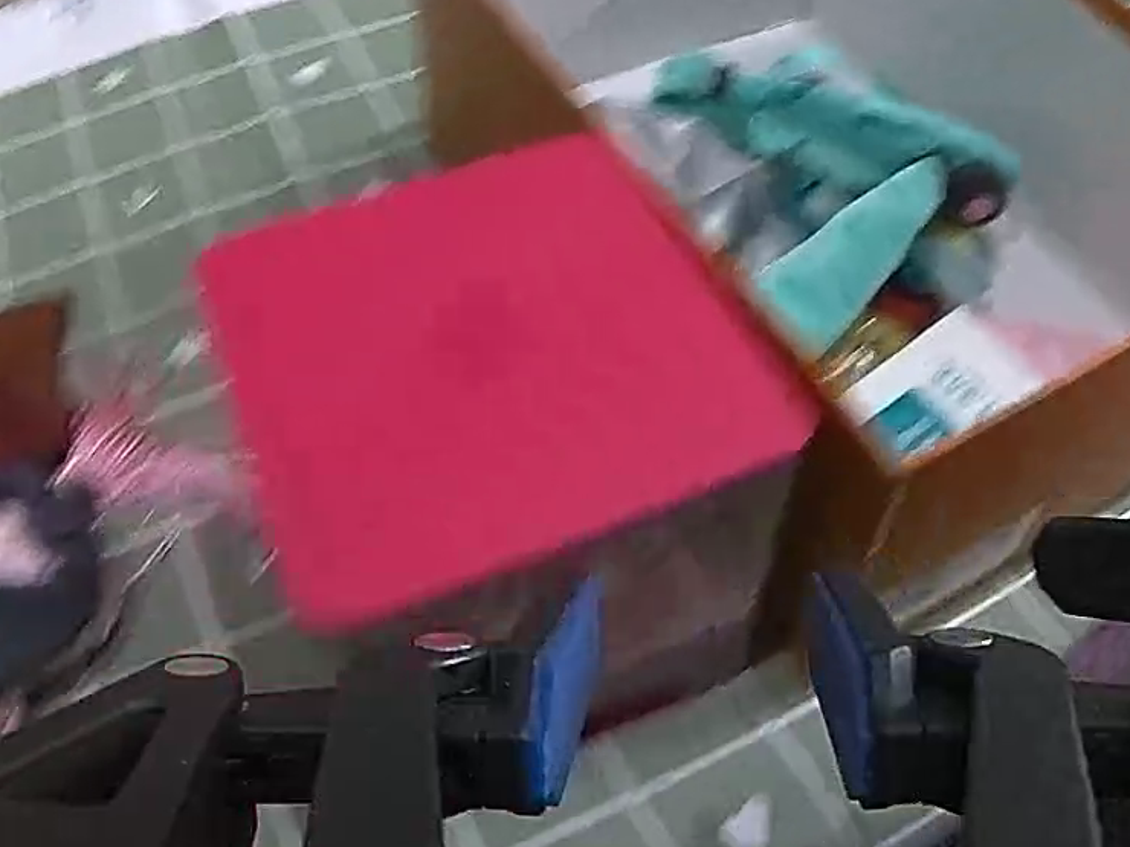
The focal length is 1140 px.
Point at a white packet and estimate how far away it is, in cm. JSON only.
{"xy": [932, 394], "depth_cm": 36.1}
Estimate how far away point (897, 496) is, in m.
0.246
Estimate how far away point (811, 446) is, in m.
0.264
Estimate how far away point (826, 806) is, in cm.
29.6
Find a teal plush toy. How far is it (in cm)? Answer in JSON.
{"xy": [840, 157], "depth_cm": 40.4}
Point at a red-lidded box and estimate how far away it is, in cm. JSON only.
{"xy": [489, 356], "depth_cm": 24.9}
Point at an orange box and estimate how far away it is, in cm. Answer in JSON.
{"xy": [1084, 440], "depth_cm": 29.8}
